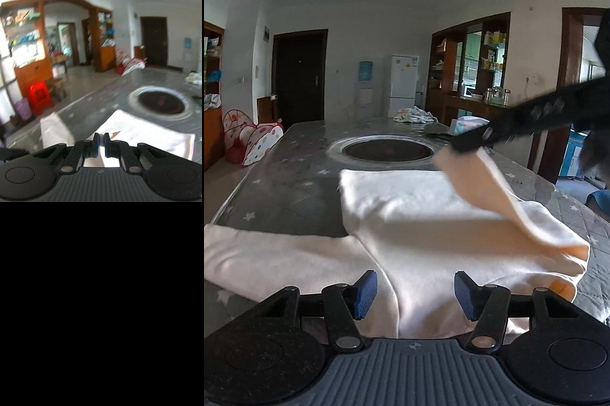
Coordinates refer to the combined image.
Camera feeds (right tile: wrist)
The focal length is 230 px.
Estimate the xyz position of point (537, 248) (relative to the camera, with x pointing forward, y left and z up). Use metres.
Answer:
(0.234, -0.150, -0.050)

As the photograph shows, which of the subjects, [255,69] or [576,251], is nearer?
[576,251]

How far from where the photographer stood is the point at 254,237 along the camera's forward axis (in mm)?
235

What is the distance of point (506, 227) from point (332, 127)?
0.80m

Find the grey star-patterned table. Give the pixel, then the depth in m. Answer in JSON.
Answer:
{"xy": [290, 194], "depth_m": 0.351}

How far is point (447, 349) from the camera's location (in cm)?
5.3

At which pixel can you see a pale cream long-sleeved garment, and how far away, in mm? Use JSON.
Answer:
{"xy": [414, 219], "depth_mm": 291}

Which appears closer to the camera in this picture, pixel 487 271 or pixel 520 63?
pixel 487 271

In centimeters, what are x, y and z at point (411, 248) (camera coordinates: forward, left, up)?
(23.7, -0.4, -4.6)

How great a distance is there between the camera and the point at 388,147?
2.024 ft

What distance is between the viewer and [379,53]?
12.140ft

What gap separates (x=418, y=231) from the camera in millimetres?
267

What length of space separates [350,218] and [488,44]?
335.9 centimetres

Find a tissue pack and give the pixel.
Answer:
(466, 125)

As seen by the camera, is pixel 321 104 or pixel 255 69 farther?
pixel 321 104

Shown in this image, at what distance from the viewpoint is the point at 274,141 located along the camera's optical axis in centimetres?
252.4

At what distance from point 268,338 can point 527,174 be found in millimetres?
593

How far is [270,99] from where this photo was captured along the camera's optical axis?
10.328 ft

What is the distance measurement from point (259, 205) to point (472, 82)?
434.2 centimetres

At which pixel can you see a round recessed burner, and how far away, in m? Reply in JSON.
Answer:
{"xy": [388, 152], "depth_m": 0.587}

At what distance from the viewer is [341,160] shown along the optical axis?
50.2 cm
